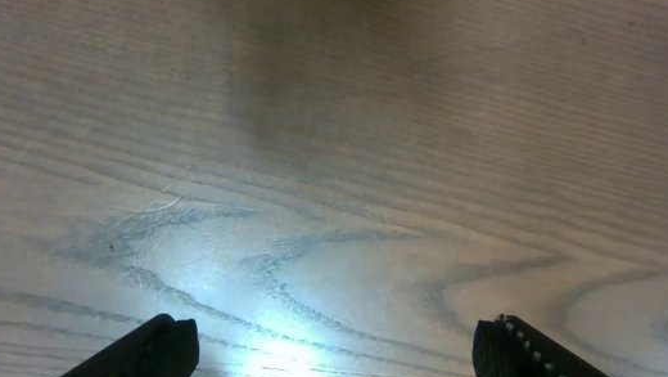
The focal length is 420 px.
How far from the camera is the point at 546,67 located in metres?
0.271

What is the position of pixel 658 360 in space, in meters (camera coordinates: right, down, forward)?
(0.249, 0.132, 0.313)

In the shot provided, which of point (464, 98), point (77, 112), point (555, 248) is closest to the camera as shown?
point (77, 112)

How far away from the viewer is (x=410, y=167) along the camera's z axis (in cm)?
26.4

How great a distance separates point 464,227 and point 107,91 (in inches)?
9.06

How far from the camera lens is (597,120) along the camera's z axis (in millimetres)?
281

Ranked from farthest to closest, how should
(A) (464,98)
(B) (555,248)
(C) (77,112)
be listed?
(B) (555,248) > (A) (464,98) > (C) (77,112)

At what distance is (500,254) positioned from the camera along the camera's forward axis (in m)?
0.281

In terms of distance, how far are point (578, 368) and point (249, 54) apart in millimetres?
222

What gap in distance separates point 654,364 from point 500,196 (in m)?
0.191

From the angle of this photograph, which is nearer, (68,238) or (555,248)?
(68,238)

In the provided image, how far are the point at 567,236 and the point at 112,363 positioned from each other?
296 millimetres

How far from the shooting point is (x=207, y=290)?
9.97 inches

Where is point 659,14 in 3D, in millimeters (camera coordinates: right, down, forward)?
(221, -118, 279)

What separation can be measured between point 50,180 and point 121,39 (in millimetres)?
88

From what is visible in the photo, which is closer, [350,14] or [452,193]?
[350,14]

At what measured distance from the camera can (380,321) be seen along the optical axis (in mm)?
274

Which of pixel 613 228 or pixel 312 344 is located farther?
pixel 613 228

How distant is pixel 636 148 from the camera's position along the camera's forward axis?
0.947 ft

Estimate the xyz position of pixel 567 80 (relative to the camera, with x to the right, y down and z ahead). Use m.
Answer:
(0.155, -0.072, 0.274)

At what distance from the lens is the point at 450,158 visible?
26.8 cm

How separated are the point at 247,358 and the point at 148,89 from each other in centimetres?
17.2

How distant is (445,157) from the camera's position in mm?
267
